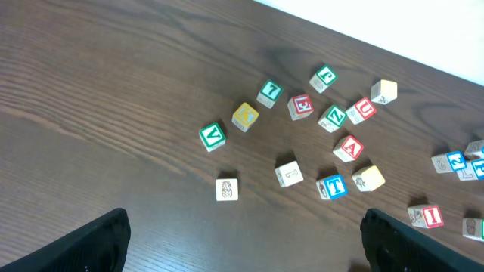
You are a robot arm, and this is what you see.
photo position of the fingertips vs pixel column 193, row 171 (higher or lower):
lower
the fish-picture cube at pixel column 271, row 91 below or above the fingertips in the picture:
above
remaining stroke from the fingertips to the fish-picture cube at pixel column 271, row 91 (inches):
12.4
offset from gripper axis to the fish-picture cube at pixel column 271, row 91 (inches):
1.7 right, then 1.4 down
